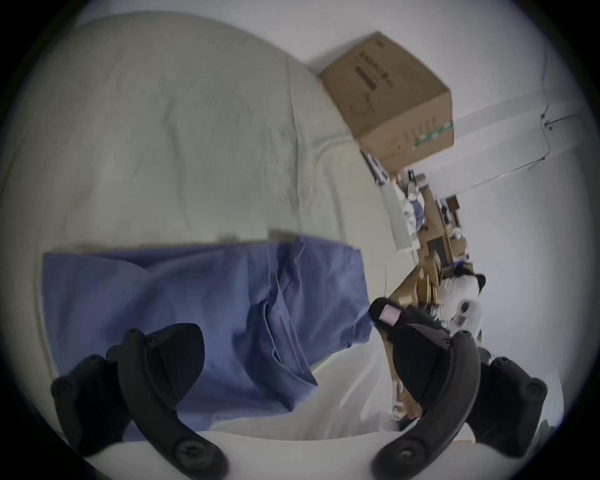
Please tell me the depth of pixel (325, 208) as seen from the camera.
~32.2 centimetres.
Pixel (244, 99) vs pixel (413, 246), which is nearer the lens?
Pixel (244, 99).
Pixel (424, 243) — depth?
~127.6 centimetres.
